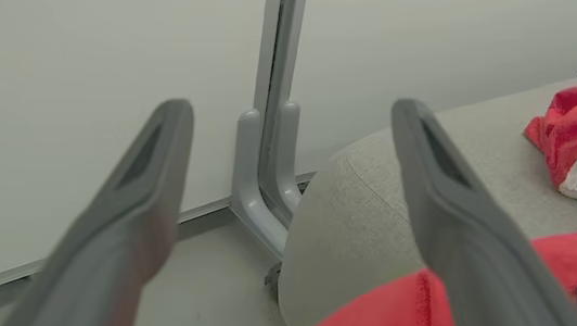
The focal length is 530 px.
Q1. Please report the distance between the lens and the surface at (x=567, y=182).
A1. approximately 0.485 m

Q2. Range to the surface at (x=357, y=87)?
A2. approximately 0.949 m

Q3. From the camera's point of view, which is nearer: the surface at (x=512, y=129) or the surface at (x=252, y=60)?
A3. the surface at (x=512, y=129)

Q4. The surface at (x=102, y=32) vs the surface at (x=218, y=128): is the first one farther from the camera? (yes/no)
A4. no

